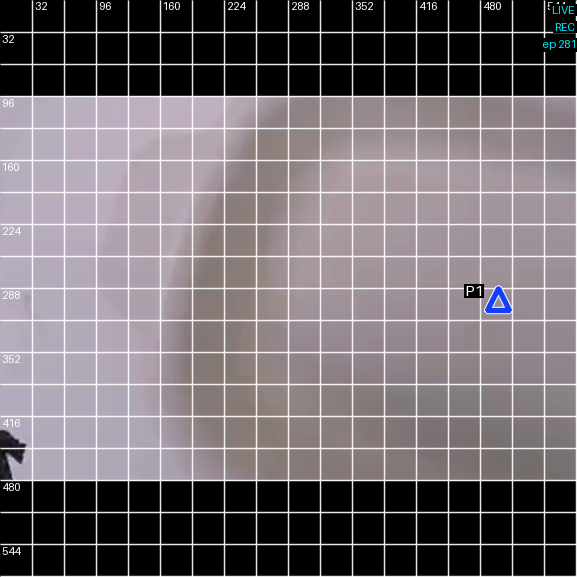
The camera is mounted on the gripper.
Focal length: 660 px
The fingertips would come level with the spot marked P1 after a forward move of 11.7 centimeters.
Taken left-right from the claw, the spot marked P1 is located 5.4 centimeters right.
